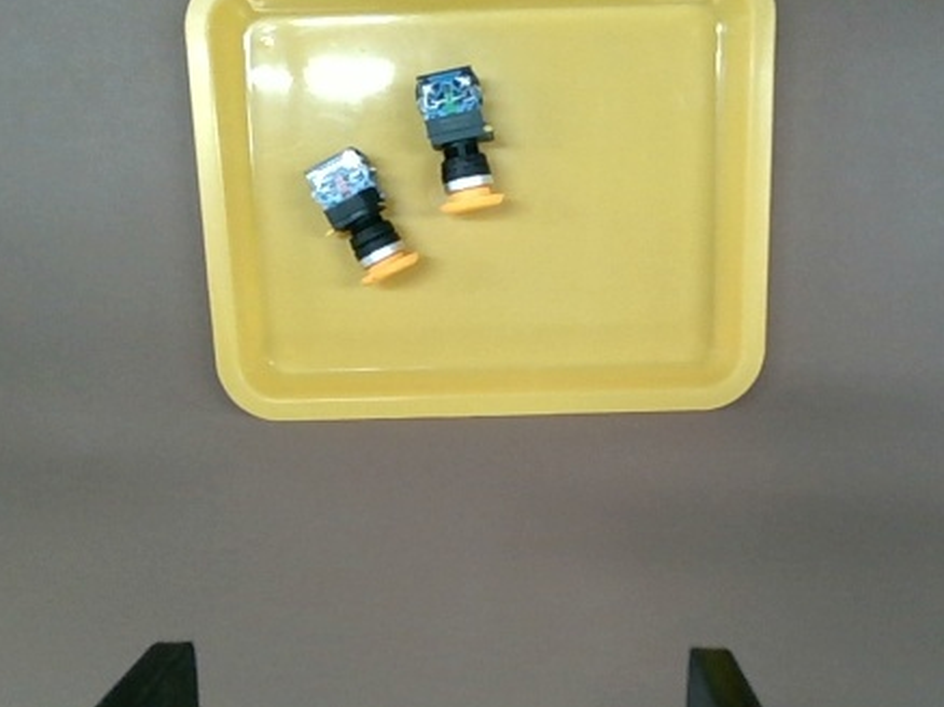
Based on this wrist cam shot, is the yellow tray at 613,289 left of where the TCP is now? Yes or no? No
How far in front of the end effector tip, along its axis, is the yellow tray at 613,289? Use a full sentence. The fingertips would come level with the yellow tray at 613,289 after a forward move of 14.6 in.
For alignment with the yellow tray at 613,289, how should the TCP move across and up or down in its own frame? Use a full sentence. The sideways and vertical offset from the gripper's axis to the yellow tray at 613,289 is 3.2 in to the right and 2.5 in up.
